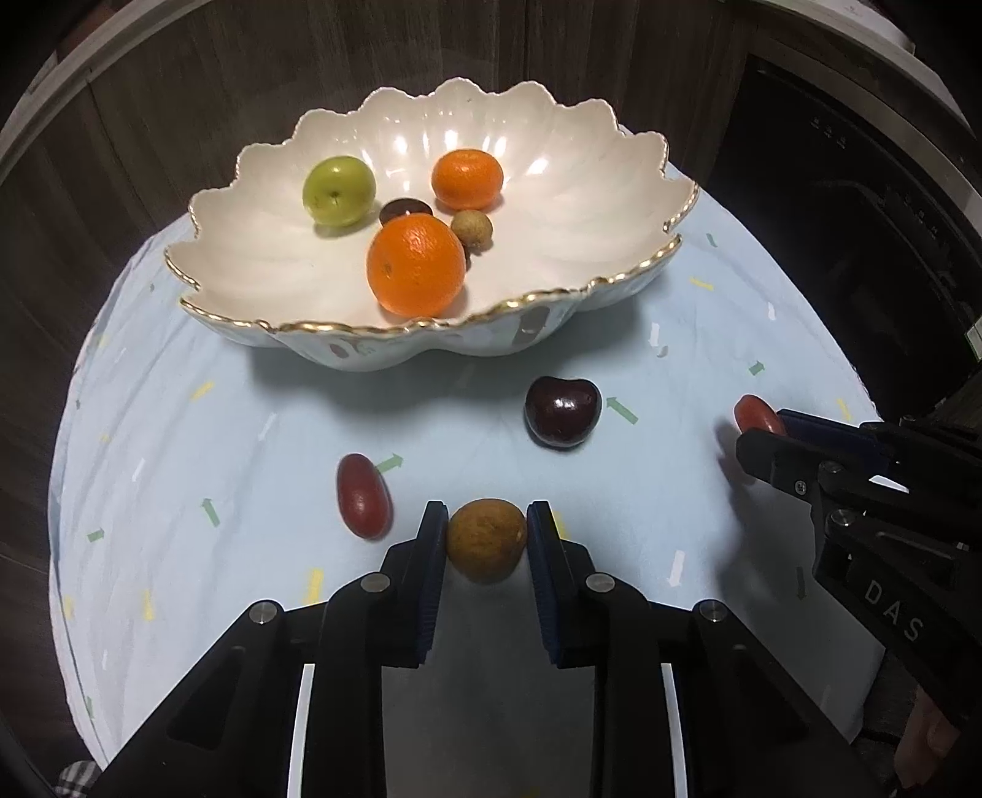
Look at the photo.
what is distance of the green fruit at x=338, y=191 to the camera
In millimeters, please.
Around 184 mm.
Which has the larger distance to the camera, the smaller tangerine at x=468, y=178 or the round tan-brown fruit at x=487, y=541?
It would be the smaller tangerine.
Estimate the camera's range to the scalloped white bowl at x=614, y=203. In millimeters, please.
Roughly 192 mm.
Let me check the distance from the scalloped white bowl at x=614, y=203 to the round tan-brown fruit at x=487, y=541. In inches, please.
Around 7.9 in.
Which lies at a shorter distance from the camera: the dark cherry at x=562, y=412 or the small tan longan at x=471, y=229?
the dark cherry
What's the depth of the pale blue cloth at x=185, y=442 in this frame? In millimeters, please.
149 mm or so.
